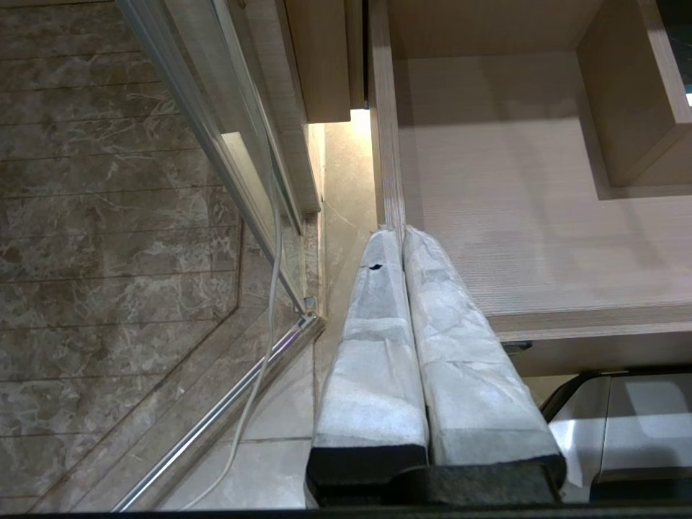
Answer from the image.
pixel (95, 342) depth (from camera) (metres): 0.693
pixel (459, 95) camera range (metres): 0.567
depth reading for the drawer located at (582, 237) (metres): 0.500
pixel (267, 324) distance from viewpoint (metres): 0.695
